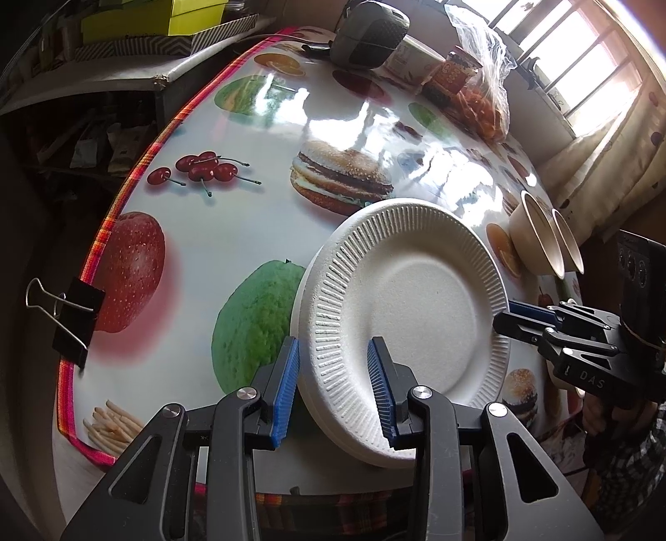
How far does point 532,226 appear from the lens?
22.3 centimetres

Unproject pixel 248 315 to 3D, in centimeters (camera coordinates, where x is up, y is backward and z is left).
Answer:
(-2.0, -14.0, 4.7)

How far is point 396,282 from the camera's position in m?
0.158

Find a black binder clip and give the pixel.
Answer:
(70,320)

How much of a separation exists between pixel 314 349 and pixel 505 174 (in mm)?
495

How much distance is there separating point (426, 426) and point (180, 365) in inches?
4.80

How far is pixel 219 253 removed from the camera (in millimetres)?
145

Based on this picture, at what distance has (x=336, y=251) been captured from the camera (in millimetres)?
133

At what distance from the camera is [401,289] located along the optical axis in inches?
6.23

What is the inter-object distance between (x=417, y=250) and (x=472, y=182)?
21.3 cm

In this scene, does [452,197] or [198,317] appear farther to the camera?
[452,197]

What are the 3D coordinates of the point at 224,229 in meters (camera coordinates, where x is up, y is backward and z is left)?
(0.031, -0.151, 0.068)

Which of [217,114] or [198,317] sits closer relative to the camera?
[198,317]

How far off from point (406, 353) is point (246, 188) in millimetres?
154

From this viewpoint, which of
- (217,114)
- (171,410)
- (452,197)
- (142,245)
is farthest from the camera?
(452,197)

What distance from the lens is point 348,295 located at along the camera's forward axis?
138mm

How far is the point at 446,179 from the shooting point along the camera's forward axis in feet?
0.867

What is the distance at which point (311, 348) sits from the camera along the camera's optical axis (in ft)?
0.386
